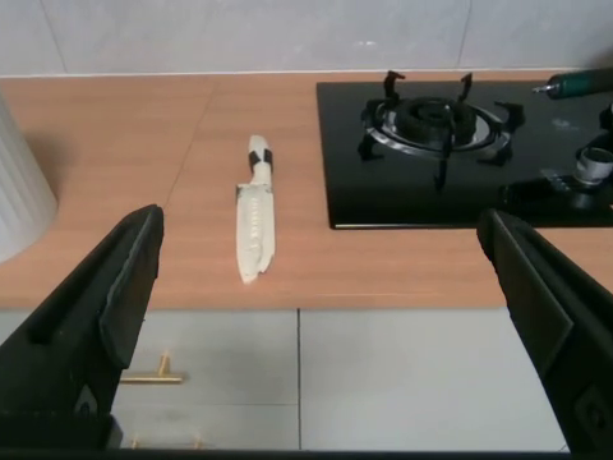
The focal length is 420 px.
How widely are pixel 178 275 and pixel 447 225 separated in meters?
0.289

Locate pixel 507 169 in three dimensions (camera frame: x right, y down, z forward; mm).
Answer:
(261, -79, 549)

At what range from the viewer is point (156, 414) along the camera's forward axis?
626 millimetres

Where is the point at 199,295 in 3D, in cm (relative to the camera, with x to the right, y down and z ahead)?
(-10.4, 6.4, 40.1)

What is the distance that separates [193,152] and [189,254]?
209 mm

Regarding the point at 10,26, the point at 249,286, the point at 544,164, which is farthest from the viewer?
the point at 10,26

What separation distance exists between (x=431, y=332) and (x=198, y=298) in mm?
252

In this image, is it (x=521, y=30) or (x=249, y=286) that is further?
(x=521, y=30)

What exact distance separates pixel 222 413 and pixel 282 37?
696mm

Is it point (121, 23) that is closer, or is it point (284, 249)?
point (284, 249)

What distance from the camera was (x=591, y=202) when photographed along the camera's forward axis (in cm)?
49.8

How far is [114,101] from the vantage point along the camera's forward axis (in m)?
0.701

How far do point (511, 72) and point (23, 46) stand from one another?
981 millimetres

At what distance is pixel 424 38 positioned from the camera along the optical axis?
33.30 inches

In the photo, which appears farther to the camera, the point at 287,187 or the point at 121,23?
the point at 121,23

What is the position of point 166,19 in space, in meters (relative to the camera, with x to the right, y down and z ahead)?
(-0.272, -0.407, 0.793)

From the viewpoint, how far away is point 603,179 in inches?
20.85

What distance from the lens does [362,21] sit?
816 mm

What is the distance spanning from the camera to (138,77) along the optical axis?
802mm

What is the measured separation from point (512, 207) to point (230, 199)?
1.077 feet

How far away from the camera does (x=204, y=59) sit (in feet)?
2.776

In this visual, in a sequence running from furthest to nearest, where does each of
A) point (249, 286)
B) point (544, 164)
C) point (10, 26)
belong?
point (10, 26) > point (544, 164) > point (249, 286)

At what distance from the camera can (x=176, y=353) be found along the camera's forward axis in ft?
1.643
